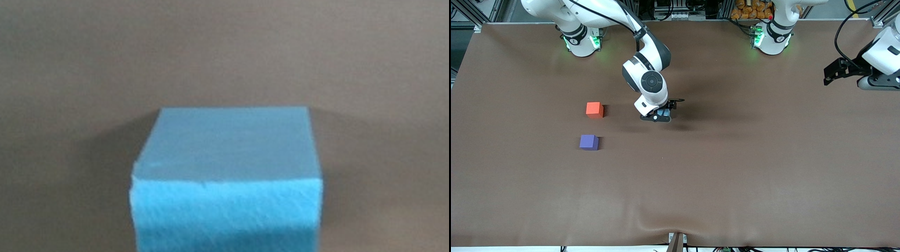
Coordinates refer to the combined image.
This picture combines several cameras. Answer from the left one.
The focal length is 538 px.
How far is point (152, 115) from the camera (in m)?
0.215
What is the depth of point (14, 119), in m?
0.212
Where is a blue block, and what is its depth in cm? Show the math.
Location: (230, 218)
Edge pixels: (133, 223), (319, 221)
Size in the image = sqrt((319 - 133)**2 + (223 - 221)**2) = 186 px
Real size ~ 5.1 cm
Depth = focal length * real size / size in the image = 538 * 5.1 / 186 = 14.8 cm
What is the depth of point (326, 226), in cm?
22.9
